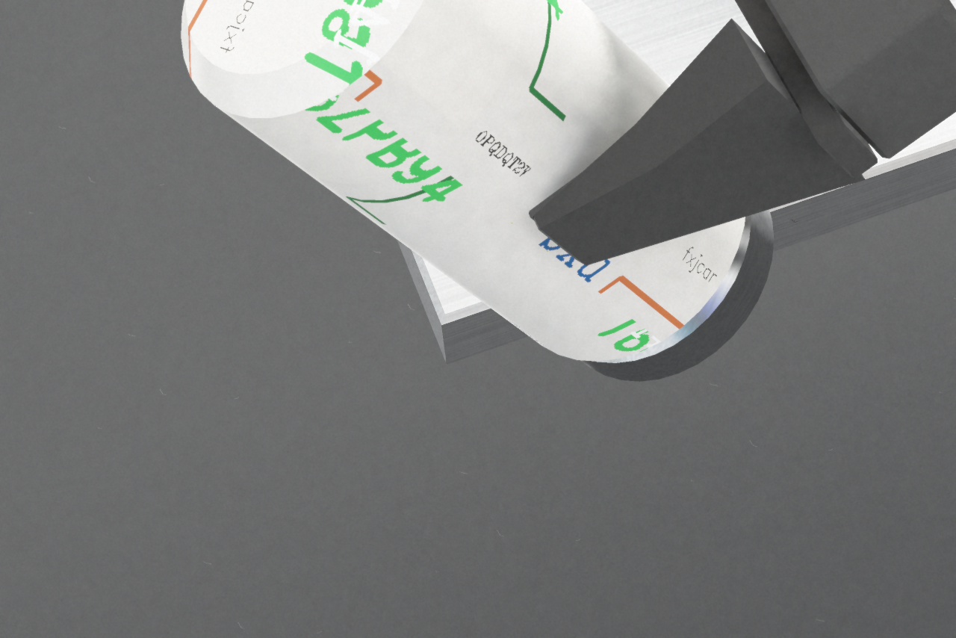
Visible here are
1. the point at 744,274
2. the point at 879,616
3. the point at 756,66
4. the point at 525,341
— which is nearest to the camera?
the point at 756,66

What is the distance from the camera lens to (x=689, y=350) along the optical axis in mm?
542

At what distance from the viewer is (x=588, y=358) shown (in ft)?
1.77

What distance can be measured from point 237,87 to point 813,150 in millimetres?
110

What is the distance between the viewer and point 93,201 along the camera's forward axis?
5.002ft

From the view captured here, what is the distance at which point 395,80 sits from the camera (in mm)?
447

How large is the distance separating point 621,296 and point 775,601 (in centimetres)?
89.6

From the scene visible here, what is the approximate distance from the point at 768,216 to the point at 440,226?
0.10 metres

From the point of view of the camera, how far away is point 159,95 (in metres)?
1.56

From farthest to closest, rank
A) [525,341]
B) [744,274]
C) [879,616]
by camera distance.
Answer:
[525,341]
[879,616]
[744,274]

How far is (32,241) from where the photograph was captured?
1.51 metres

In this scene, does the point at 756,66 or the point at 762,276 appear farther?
the point at 762,276

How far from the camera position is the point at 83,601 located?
1.41m

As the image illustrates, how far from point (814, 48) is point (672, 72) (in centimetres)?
28.3

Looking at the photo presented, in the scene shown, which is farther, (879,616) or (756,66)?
(879,616)

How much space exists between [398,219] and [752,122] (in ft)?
0.24

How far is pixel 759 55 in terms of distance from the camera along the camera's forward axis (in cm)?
46.2

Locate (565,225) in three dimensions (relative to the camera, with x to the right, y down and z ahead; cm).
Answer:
(1.7, -1.8, 48.2)

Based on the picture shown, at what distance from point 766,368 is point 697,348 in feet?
3.01

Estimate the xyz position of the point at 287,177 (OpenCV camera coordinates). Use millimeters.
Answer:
(-118, -88, 1526)

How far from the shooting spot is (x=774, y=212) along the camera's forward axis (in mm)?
717

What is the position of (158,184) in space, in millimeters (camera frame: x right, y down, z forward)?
(-199, -83, 1528)
